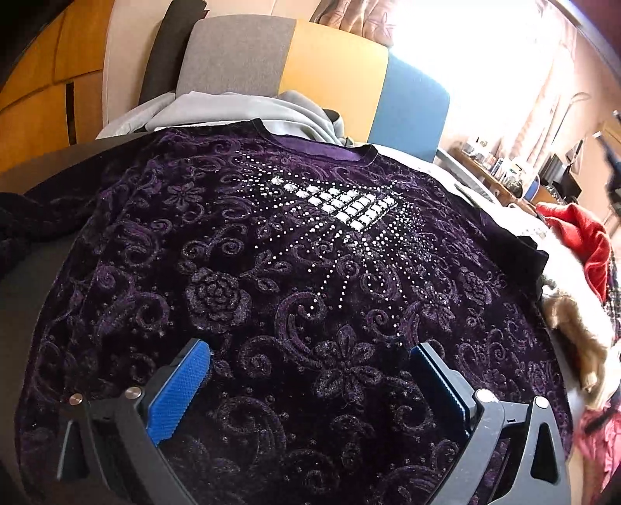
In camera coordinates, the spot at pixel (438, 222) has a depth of 254 mm.
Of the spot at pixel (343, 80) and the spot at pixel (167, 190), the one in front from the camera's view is the spot at pixel (167, 190).
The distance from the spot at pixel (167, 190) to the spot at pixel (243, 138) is 141 mm.
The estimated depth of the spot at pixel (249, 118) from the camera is 530 mm.
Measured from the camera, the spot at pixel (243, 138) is 266 mm away.
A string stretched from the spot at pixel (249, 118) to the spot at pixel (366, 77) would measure 541 mm.
